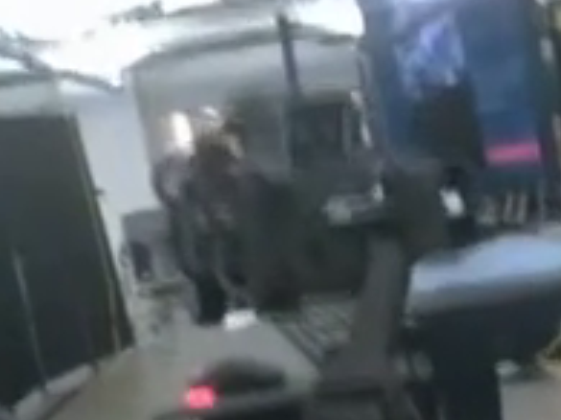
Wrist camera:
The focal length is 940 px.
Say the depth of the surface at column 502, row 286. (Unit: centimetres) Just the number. 116.7
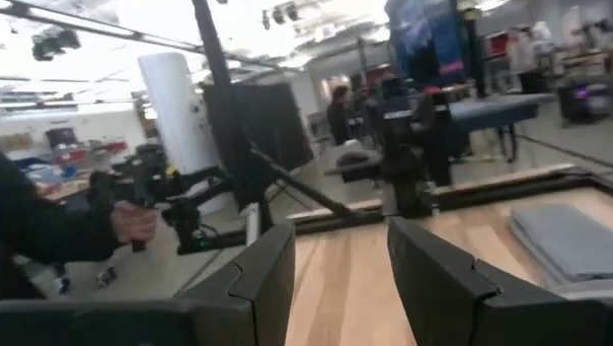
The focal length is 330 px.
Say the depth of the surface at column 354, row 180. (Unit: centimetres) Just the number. 118.6
